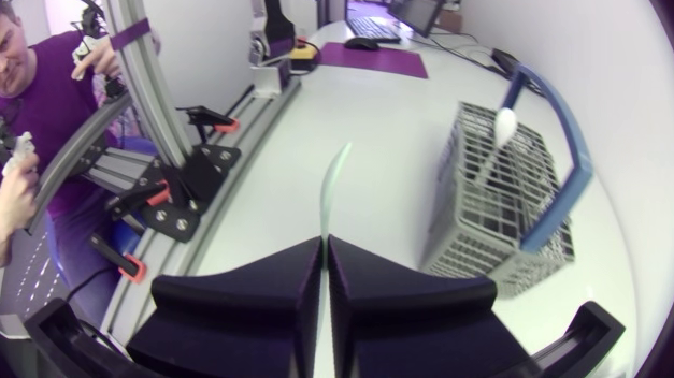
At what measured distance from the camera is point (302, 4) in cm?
217.9

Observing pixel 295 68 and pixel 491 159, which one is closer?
pixel 491 159

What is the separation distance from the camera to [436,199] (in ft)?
1.027

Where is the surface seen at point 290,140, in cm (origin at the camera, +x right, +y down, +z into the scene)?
(-8.1, -8.5, 41.7)

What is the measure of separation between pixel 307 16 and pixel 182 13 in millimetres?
1793

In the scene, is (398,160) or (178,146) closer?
(178,146)

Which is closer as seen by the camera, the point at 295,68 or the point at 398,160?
the point at 398,160

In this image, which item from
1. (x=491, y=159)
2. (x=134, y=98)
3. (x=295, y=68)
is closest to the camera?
(x=134, y=98)

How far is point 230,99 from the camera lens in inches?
67.76

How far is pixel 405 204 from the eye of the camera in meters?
0.334

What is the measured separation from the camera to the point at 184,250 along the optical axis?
233 millimetres

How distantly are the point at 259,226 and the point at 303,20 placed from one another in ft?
9.420

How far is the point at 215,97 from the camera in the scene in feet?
5.020

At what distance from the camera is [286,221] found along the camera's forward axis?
311mm

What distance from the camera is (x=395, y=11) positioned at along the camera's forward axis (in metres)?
1.022

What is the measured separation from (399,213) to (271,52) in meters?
0.361

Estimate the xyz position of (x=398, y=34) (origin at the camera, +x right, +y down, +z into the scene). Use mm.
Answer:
(290, -705, 938)

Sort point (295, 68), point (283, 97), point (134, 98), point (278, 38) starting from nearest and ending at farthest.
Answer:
point (134, 98) < point (278, 38) < point (283, 97) < point (295, 68)

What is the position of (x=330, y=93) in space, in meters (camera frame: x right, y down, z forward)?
(-0.014, -0.217, 0.529)

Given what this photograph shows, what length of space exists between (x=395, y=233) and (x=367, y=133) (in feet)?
0.674

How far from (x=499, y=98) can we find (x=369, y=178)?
22.40 inches

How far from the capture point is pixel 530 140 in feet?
0.839

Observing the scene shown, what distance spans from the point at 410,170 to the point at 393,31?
94.8 cm
